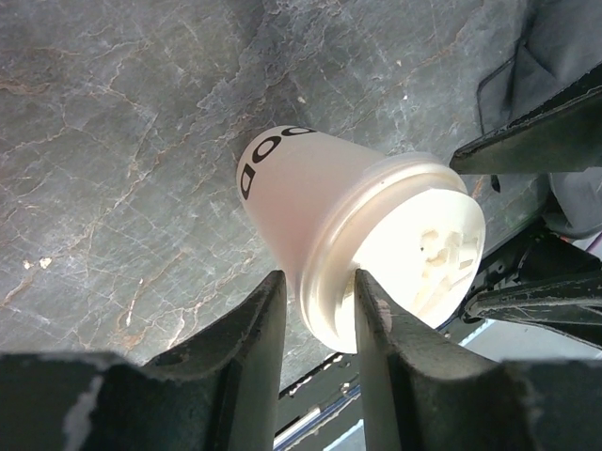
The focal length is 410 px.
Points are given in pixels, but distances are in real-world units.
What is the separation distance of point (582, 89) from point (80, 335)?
0.278 meters

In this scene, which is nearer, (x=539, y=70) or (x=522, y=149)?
(x=522, y=149)

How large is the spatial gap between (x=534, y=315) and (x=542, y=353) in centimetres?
57.6

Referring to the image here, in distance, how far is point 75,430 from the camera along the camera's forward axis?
0.102ft

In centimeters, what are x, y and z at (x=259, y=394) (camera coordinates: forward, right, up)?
(8.6, -0.9, -3.5)

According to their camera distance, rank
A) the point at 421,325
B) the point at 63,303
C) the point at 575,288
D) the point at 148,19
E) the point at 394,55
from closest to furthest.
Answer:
the point at 421,325
the point at 575,288
the point at 148,19
the point at 63,303
the point at 394,55

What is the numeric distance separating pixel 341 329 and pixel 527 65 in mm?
260

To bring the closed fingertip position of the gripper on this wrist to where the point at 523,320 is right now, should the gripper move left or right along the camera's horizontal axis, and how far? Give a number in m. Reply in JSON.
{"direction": "right", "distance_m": 0.078}

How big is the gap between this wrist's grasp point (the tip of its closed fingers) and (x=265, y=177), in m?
0.072

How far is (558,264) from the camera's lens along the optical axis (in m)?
0.394

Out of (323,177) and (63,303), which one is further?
(63,303)

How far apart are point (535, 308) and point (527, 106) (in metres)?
0.220

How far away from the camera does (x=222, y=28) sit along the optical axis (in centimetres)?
20.3

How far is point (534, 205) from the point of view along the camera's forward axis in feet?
1.353

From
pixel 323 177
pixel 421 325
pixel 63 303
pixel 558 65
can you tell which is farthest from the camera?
pixel 558 65

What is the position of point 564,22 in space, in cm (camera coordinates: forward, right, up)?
(26.7, 18.1, 14.0)

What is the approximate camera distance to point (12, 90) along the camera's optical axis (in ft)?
0.580

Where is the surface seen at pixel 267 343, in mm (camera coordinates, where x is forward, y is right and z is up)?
(97, -8, -28)

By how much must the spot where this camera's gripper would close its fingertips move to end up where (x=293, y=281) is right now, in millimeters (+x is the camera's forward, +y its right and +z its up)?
(10, -9, -3)

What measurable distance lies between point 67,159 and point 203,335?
15.0 cm

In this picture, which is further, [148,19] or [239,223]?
[239,223]

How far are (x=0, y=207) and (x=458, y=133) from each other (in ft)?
0.969

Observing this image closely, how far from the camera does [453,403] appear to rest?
44 millimetres

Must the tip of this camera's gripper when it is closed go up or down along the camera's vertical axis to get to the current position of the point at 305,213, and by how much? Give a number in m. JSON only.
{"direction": "up", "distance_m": 0.024}

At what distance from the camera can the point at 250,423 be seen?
0.250ft

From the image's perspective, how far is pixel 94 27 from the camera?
0.180 meters

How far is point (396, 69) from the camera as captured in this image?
0.855 ft
